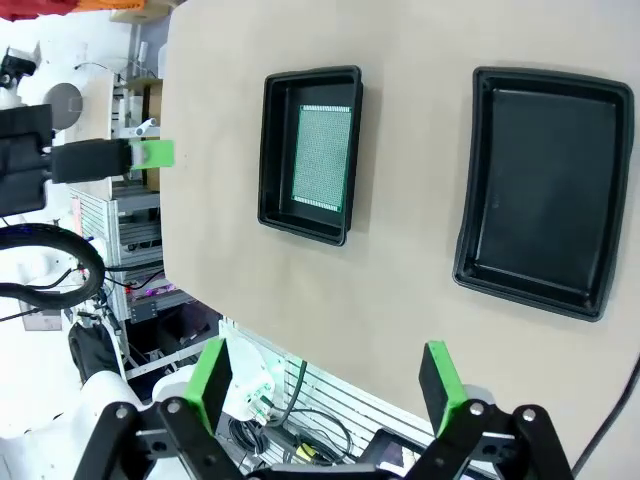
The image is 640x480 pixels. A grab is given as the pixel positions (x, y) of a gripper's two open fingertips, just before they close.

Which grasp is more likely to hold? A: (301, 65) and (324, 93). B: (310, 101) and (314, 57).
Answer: B

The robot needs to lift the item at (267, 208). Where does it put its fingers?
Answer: [[342, 133], [382, 129]]

